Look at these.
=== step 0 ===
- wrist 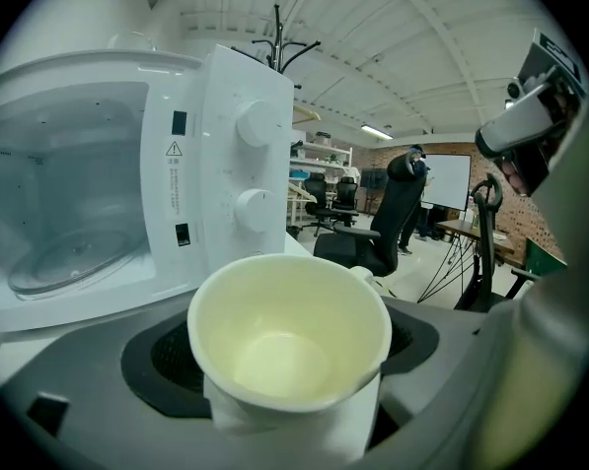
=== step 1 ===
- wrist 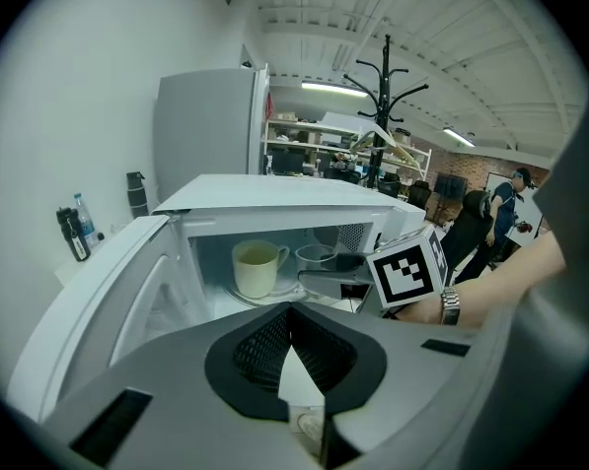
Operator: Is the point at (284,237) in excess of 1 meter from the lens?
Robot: no
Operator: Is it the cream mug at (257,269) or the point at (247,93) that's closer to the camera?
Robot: the cream mug at (257,269)
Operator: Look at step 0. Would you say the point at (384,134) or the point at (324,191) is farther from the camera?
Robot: the point at (384,134)
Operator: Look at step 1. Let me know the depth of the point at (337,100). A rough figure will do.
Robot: 2.6 meters
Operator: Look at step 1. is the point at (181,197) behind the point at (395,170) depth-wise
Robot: no
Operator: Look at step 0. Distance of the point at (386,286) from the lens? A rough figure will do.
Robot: 1.5 meters
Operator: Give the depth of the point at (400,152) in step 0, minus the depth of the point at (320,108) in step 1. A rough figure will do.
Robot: 1.0 meters
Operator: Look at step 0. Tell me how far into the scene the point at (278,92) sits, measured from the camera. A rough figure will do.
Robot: 0.1 meters
